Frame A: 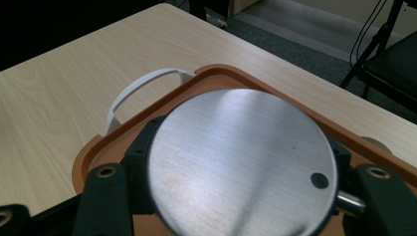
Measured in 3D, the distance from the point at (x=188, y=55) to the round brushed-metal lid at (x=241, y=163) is 372 mm.
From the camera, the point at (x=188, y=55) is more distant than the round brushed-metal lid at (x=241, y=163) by 344 mm.
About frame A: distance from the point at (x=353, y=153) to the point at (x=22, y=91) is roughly 487 mm
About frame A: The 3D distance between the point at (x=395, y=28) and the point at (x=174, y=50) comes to 1336 mm.
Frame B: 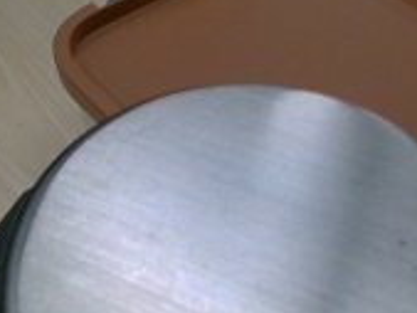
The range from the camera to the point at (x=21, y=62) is 375 mm.
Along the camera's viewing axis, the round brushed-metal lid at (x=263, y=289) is 64 mm out.
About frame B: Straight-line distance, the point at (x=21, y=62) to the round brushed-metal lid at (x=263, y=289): 350 mm.
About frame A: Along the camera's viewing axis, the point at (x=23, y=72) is 404 mm out.
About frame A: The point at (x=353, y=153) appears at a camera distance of 171 mm.
